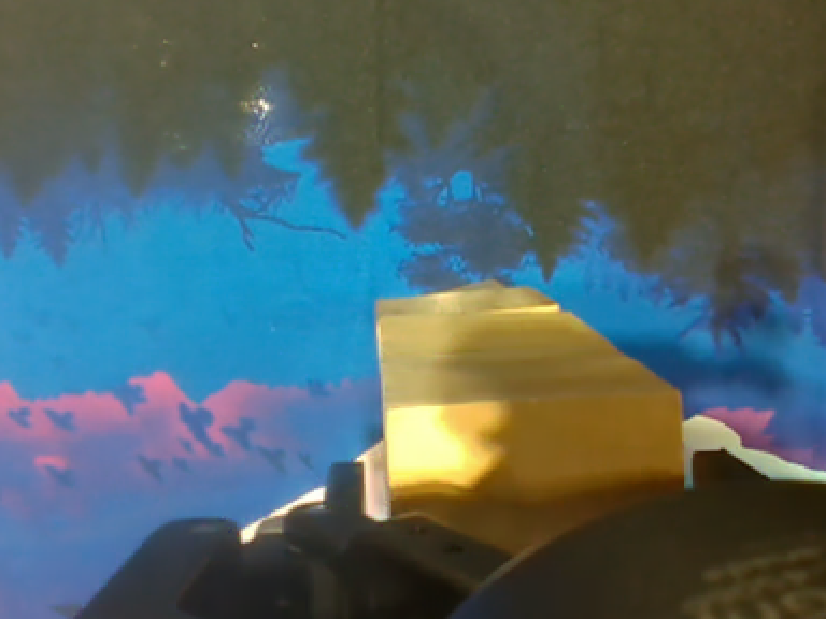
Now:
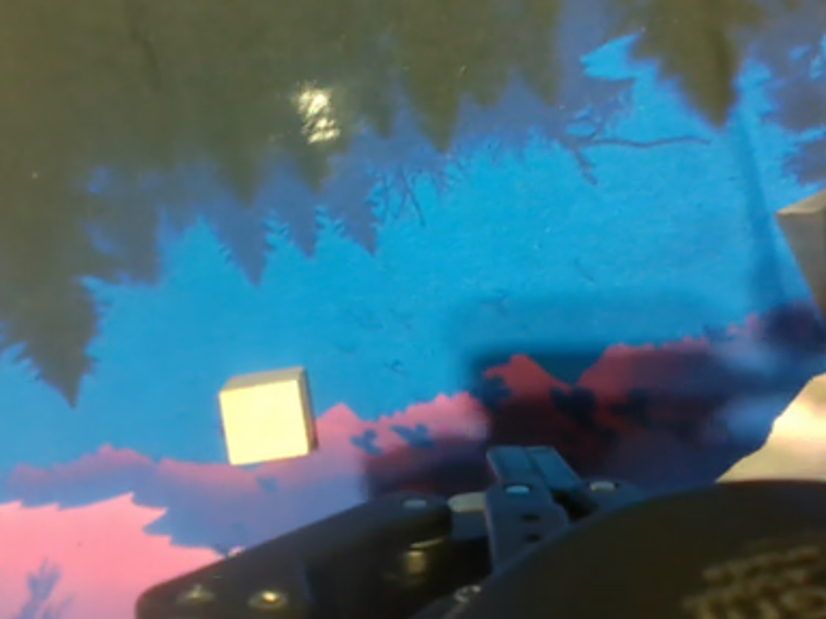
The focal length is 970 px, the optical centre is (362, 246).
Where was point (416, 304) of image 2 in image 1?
[86, 314]
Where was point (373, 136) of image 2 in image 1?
[81, 171]
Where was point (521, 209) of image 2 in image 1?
[188, 257]
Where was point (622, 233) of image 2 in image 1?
[264, 293]
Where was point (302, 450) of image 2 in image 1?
out of view
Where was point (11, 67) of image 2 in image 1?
out of view
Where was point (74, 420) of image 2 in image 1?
out of view
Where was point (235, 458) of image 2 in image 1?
out of view
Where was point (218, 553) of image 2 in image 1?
out of view
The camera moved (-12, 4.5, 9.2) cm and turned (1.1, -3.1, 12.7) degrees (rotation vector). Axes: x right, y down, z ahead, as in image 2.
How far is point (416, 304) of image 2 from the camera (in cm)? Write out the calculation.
Same point in image 1: (86, 314)
Lens distortion: small
Corrected for the turn = (86, 314) rotated by (-1.1, 3.1, -12.7) degrees = (164, 384)
Disparity in x = 164 − 416 = -252 px
Pixels from centre = 164 − 362 = -198 px
Depth = (focal length × move right − pixels from centre × move ahead) ÷ disparity = (970 × (-12) − (-198) × 9.2) ÷ (-252) = (-11640 − (-1821.6)) ÷ (-252) = -9818.4 ÷ (-252) = 39.0 cm
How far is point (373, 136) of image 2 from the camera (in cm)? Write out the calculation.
Same point in image 1: (81, 171)
Lens distortion: small
Corrected for the turn = (81, 171) rotated by (-1.1, 3.1, -12.7) degrees = (129, 247)
Disparity in x = 129 − 373 = -244 px
Pixels from centre = 129 − 362 = -233 px
Depth = (focal length × move right − pixels from centre × move ahead) ÷ disparity = (970 × (-12) − (-233) × 9.2) ÷ (-244) = (-11640 − (-2143.6)) ÷ (-244) = -9496.4 ÷ (-244) = 38.9 cm
